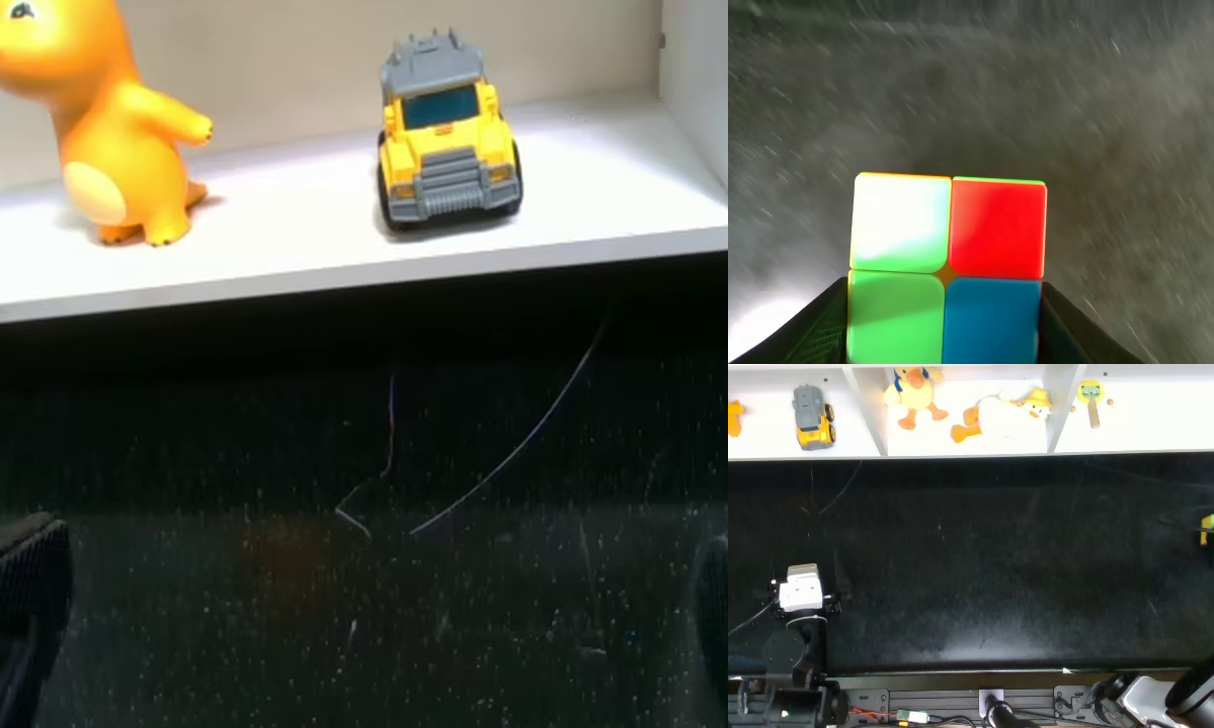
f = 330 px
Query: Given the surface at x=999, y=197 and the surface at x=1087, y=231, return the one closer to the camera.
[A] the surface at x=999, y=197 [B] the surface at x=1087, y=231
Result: [A]
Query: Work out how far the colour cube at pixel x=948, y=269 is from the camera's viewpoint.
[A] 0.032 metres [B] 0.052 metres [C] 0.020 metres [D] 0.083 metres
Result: [D]
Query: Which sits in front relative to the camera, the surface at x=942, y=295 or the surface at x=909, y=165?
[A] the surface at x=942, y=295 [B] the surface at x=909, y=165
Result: [A]
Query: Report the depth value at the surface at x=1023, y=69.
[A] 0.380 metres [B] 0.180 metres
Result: [B]
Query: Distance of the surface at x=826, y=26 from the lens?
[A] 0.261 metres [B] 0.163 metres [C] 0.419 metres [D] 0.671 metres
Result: [B]
